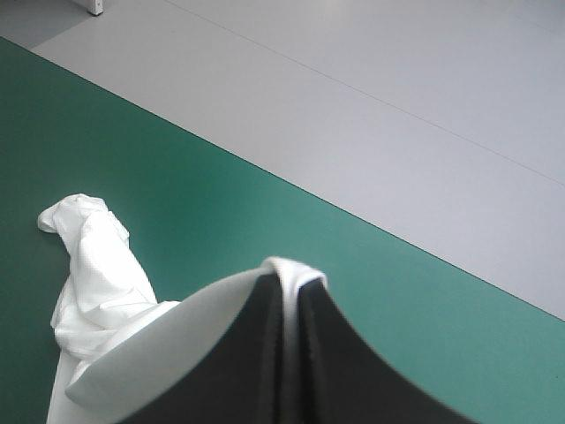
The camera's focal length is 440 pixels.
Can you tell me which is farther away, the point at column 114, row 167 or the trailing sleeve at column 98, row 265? the point at column 114, row 167
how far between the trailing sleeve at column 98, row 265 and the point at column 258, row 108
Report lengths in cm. 167.3 cm
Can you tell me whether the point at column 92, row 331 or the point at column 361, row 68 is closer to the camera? the point at column 92, row 331
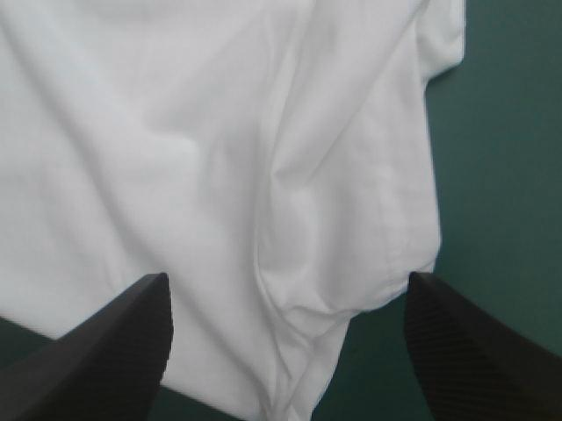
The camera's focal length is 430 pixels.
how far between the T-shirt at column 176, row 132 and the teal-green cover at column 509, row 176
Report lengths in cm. 16.3 cm
